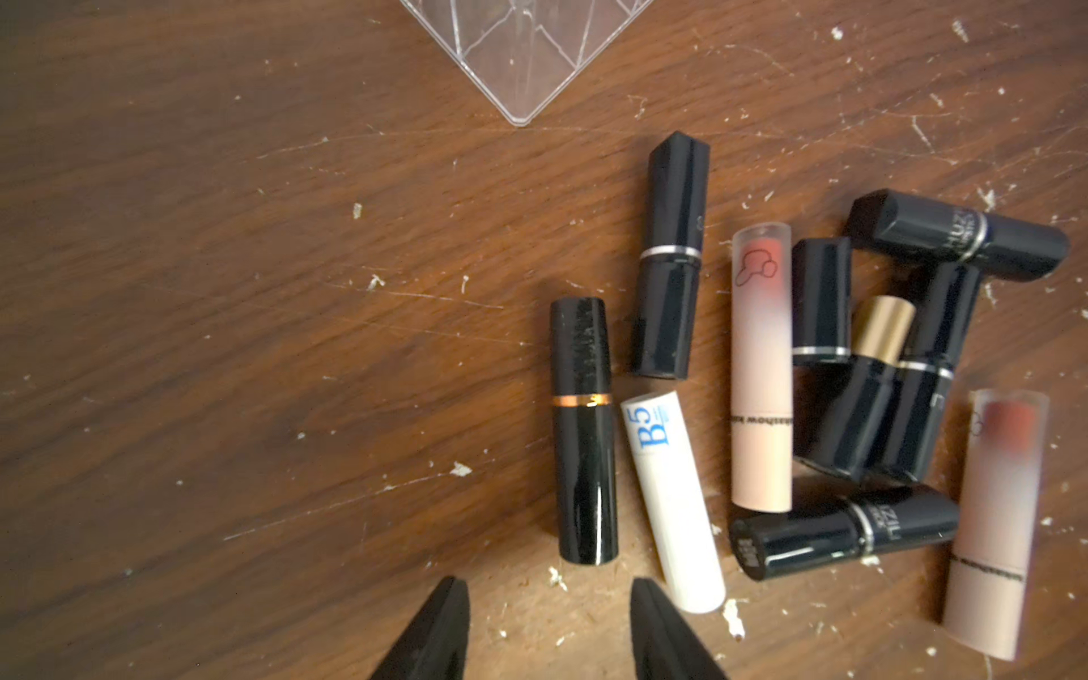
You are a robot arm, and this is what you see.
What's the span of the white tube @ (x=675, y=505) along its longest direction? I need it in inches. 2.8 inches
Width across the white tube @ (x=675, y=505), please. I need it in inches. 0.8 inches
In this picture, how far from the camera is the brown table @ (x=235, y=294)? I need it in inches. 5.1 inches
